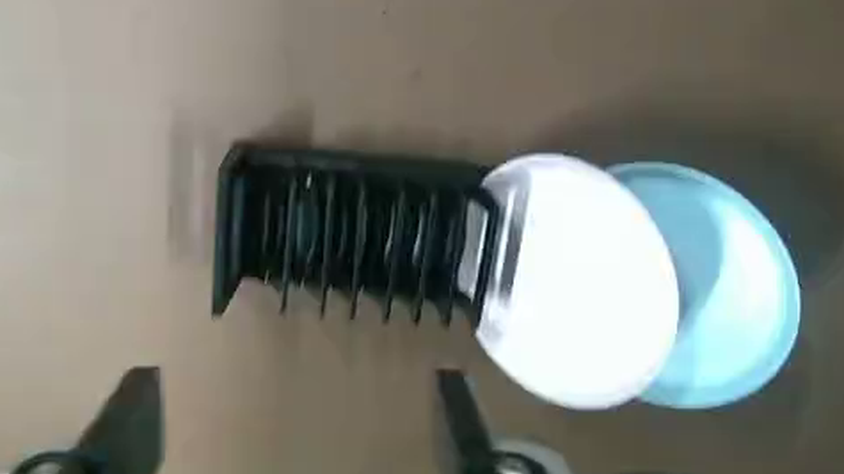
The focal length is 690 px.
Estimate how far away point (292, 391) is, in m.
0.628
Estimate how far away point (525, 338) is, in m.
0.559
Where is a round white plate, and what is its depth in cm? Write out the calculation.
Location: (581, 299)
Edges: (573, 406), (585, 162)
Size in pixels = √((585 − 573)² + (406 − 162)²) = 244 px
Real size ≈ 18.0 cm
Depth = focal length × real size / size in pixels = 690 × 18.0 / 244 = 50.9 cm
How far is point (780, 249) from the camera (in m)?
0.455
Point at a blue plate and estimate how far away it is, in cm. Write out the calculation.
Location: (740, 295)
Edges: (696, 171), (729, 402)
Size in pixels = √((729 − 696)² + (402 − 171)²) = 233 px
Real size ≈ 16.7 cm
Depth = focal length × real size / size in pixels = 690 × 16.7 / 233 = 49.5 cm
